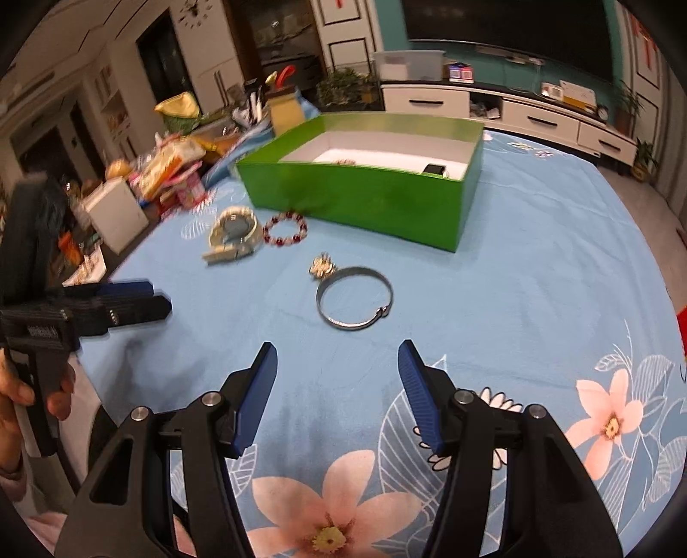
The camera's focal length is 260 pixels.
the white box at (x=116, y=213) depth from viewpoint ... 35.8 cm.
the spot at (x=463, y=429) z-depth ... 6.2 cm.
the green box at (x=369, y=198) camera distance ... 23.3 cm.
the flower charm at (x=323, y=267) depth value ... 22.6 cm.
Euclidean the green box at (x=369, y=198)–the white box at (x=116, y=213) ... 47.2 cm.
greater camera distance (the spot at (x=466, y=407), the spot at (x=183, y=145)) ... The spot at (x=183, y=145).
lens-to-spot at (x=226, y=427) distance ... 6.6 cm.
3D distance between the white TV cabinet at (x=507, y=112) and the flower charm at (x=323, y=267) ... 185.0 cm.
